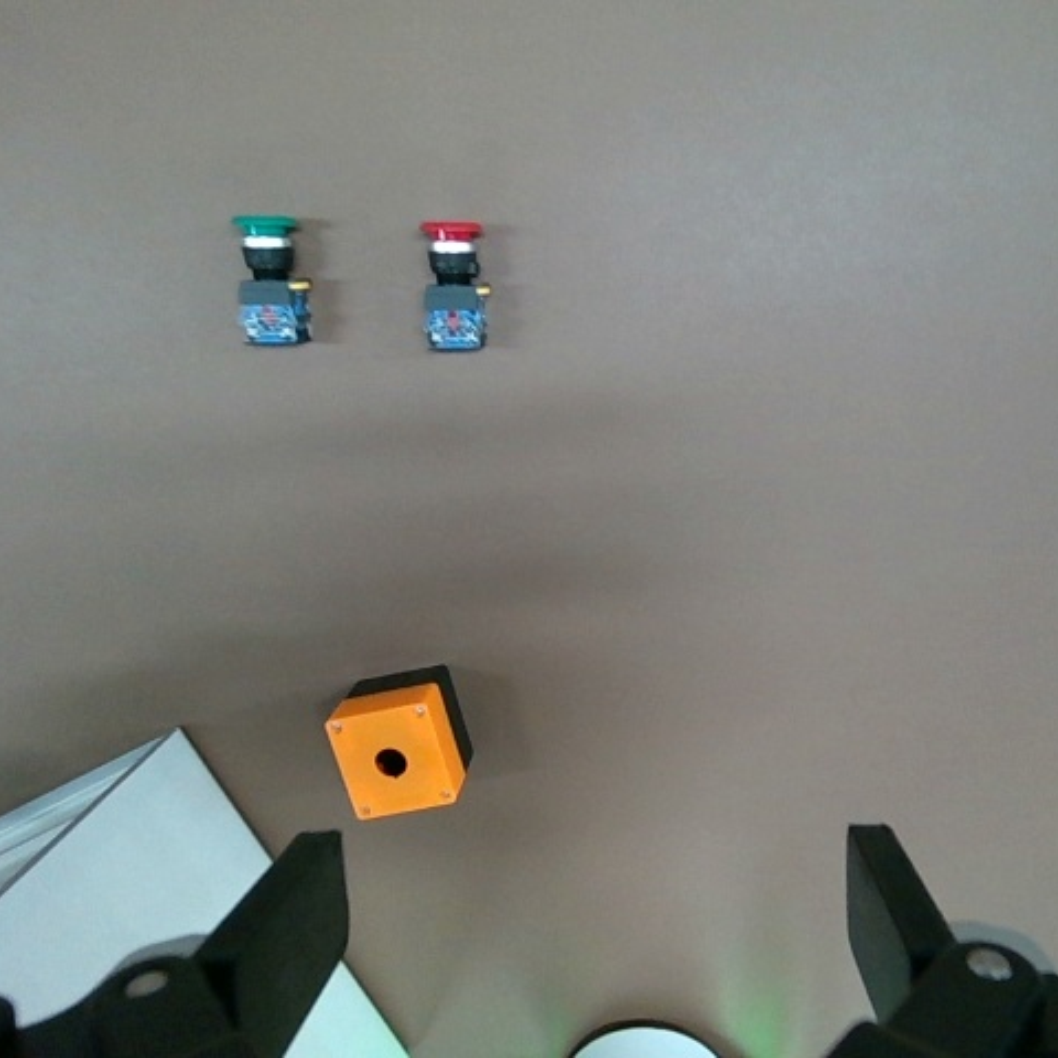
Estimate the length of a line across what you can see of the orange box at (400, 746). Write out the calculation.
Real size ~ 9.5 cm
Opposite edges: (387, 677), (412, 809)
Size in pixels = sqrt((412 - 387)**2 + (809 - 677)**2) = 134 px
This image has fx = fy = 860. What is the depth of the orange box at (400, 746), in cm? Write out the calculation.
Depth = focal length * real size / size in pixels = 860 * 9.5 / 134 = 61.0 cm
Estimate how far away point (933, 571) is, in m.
0.613
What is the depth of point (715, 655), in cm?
63.1
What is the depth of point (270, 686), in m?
0.637
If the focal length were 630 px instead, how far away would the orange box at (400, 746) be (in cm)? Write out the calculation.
Depth = focal length * real size / size in pixels = 630 * 9.5 / 134 = 44.7 cm
